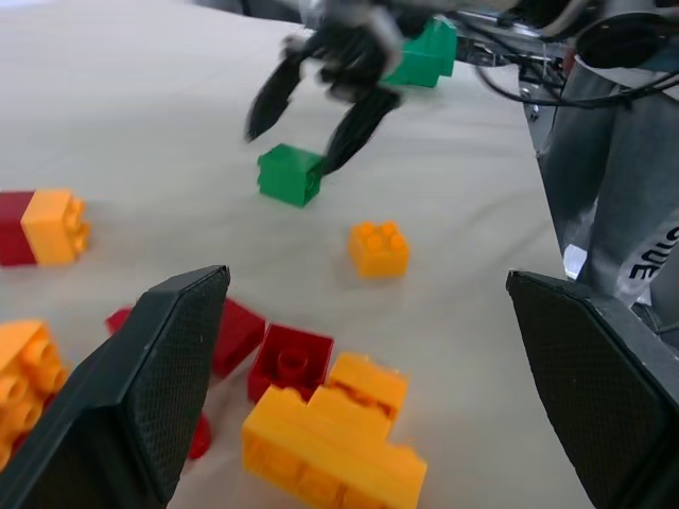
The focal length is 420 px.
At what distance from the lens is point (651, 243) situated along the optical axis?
80.9 centimetres

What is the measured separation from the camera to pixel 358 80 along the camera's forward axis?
271 mm

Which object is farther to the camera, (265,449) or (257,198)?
(257,198)

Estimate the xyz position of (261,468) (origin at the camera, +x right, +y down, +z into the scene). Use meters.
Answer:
(-0.028, 0.077, 0.151)

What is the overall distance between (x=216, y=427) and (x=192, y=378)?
0.391ft

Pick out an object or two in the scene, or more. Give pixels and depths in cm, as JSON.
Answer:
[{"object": "dark red brick", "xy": [289, 361], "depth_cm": 18.8}, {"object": "lone yellow brick", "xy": [378, 247], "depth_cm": 25.9}]

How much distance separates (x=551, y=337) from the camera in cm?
8.3

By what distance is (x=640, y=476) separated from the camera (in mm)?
61

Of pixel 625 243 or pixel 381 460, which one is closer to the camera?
pixel 381 460

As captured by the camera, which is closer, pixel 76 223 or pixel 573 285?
pixel 573 285

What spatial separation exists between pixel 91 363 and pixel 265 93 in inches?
11.11

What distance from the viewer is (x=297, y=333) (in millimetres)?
194

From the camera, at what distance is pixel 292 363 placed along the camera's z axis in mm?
189

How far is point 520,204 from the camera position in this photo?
0.38 meters

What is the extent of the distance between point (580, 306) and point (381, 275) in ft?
0.65

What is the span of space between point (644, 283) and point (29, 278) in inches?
40.59

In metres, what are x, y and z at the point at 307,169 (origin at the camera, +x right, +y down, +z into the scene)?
(-0.024, -0.064, 0.305)

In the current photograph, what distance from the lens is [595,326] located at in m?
0.07
